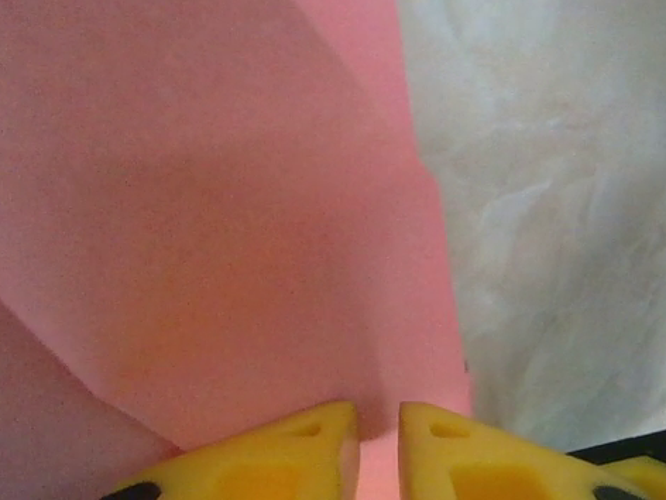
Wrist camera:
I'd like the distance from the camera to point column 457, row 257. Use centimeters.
10.0
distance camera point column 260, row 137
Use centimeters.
7.0
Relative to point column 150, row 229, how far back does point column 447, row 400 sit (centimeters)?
4.5
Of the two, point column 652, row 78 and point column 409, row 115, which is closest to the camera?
point column 409, row 115
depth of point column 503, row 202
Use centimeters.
10.3
